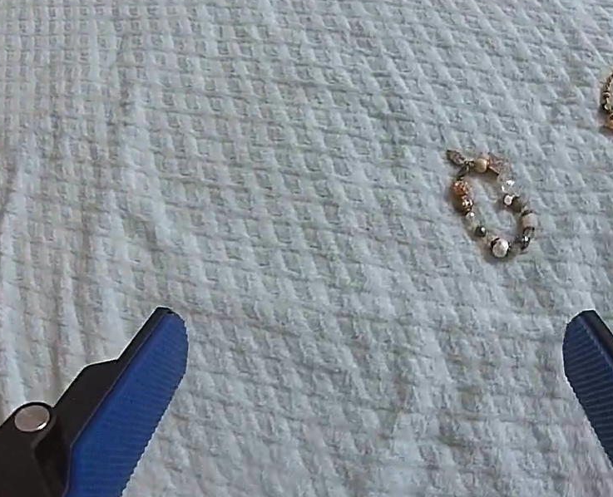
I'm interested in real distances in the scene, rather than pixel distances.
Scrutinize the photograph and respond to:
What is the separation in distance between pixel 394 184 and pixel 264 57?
0.15 meters

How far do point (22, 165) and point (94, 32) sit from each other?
145mm

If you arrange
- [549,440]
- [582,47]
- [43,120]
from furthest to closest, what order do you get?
[43,120] → [582,47] → [549,440]

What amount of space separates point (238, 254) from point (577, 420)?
0.26m

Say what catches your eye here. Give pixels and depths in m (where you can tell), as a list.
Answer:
- beaded bracelet (493, 208)
- pale blue quilted bed cover (294, 36): 0.398 m

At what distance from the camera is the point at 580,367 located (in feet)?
0.33

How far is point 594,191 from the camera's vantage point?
0.33 meters

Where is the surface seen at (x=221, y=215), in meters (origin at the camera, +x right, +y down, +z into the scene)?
(-0.062, -0.023, 0.367)

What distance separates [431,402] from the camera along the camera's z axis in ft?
1.02

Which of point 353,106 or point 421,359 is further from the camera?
point 353,106

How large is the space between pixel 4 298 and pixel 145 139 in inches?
7.09

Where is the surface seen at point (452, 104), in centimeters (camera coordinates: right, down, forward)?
(10.9, -10.8, 36.3)

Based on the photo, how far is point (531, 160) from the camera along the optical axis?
1.126 feet

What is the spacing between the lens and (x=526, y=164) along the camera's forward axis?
1.127 ft

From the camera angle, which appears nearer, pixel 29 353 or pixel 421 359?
pixel 421 359

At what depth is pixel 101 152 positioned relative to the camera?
0.39 m

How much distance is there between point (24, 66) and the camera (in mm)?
435

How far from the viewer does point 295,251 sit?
351 millimetres
